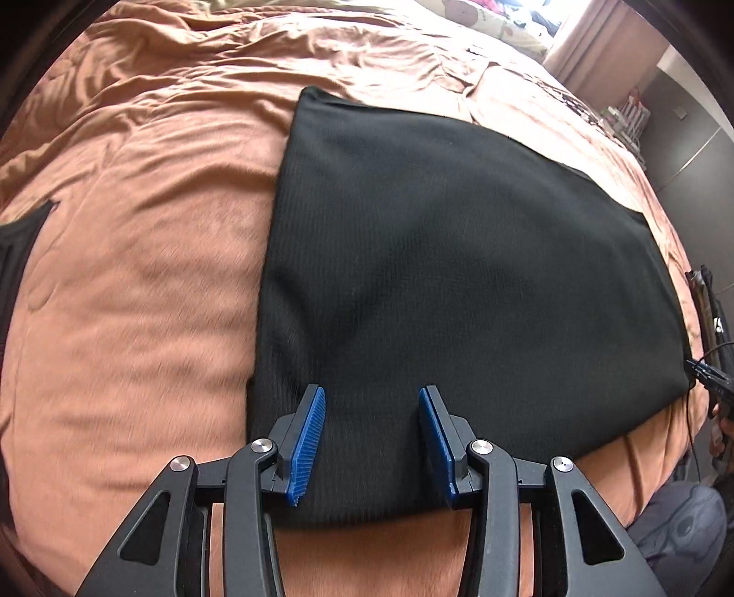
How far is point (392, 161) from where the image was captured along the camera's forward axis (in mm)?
171

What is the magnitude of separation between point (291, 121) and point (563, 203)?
251 millimetres

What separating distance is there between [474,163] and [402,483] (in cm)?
22.0

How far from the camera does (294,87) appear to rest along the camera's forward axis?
0.215 m

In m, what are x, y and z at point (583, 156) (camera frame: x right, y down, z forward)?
(0.371, -0.280, 0.324)

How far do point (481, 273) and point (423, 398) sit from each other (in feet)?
0.273

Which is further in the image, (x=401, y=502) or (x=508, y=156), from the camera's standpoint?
(x=508, y=156)

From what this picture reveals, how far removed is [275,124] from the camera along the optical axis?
0.184 meters

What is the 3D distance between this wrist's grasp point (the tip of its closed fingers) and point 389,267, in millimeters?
61

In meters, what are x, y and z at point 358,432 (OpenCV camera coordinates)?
(-0.005, 0.049, 0.114)

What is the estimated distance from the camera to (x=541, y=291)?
0.519 ft

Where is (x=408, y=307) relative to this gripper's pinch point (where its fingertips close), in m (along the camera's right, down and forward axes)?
(0.019, -0.040, 0.006)

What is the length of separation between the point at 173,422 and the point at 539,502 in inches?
5.85

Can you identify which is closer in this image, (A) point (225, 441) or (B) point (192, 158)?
(A) point (225, 441)

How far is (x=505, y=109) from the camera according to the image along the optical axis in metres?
0.299

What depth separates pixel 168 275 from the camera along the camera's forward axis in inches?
4.86

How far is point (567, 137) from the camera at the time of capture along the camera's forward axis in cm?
33.4

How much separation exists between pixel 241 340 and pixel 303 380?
0.119 ft

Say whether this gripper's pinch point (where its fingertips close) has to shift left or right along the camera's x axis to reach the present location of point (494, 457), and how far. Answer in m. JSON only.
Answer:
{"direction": "right", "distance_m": 0.036}

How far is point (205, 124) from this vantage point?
173mm

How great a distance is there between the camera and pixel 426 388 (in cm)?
11.3

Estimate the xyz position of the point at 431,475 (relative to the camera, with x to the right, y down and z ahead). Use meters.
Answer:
(0.028, 0.071, 0.111)

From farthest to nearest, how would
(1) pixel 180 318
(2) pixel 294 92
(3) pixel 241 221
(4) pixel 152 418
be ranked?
(2) pixel 294 92 > (3) pixel 241 221 > (1) pixel 180 318 > (4) pixel 152 418

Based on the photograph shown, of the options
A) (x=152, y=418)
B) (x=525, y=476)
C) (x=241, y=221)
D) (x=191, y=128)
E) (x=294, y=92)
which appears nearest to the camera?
(x=525, y=476)

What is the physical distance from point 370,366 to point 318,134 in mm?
167

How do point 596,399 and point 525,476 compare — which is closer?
point 525,476

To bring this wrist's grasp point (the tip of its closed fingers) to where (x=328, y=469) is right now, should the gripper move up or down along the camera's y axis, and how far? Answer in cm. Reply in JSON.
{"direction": "down", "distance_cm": 2.9}
